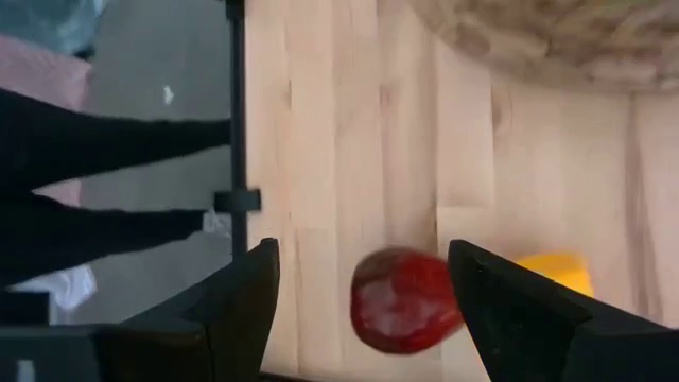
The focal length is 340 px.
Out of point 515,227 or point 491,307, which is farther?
point 515,227

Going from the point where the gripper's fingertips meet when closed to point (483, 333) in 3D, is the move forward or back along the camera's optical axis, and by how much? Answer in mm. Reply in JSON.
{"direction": "back", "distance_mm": 21}

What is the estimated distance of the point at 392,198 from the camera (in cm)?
30.8

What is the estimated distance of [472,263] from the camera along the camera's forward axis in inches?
3.62

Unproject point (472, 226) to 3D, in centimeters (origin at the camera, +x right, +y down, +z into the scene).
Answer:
(11.2, 2.7, 28.1)

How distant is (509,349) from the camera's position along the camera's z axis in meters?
0.077

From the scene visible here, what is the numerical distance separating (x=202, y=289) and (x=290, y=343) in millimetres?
303

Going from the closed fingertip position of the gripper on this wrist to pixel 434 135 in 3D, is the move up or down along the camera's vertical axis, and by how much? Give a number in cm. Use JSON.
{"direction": "up", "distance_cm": 6.9}

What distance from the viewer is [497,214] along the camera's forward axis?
27.5 cm

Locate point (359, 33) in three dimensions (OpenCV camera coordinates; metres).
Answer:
(0.021, -0.152, 0.324)

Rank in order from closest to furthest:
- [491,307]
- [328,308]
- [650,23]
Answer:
[491,307]
[650,23]
[328,308]

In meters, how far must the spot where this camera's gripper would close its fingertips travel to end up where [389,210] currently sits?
0.203

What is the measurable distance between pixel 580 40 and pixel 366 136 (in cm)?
17.5

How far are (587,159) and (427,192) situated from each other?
11.9 centimetres

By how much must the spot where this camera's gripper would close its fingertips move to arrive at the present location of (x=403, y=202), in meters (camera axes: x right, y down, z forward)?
(0.049, -0.011, 0.195)

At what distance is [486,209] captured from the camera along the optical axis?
0.277m

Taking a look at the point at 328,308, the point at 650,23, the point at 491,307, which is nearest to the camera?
the point at 491,307

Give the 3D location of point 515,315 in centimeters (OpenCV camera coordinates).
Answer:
(3.9, 2.7, 7.5)

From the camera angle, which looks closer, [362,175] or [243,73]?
[362,175]

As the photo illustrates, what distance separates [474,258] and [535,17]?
0.248m

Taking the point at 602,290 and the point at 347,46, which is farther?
the point at 347,46

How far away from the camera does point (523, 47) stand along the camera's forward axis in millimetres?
262

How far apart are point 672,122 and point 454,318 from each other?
0.200m

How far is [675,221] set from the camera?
23.1cm

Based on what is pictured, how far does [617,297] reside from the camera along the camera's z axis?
0.796 ft

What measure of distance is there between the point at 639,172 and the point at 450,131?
13.3cm

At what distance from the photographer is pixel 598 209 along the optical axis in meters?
0.248
